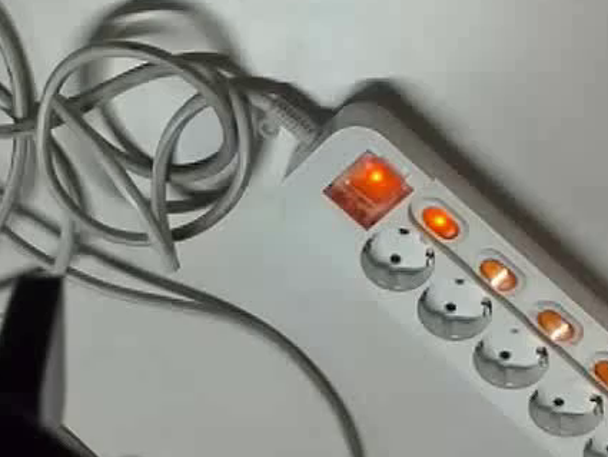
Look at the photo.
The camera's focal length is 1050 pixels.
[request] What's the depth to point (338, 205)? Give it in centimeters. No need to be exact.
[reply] Close to 56 centimeters.
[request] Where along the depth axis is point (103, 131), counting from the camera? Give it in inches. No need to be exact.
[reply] I'd estimate 24 inches.
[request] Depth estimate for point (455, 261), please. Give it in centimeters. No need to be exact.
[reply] Looks like 57 centimeters.
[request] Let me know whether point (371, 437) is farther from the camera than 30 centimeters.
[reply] yep
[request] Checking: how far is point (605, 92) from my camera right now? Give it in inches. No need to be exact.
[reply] The depth is 22 inches.
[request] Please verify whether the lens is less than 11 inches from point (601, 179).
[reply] nope
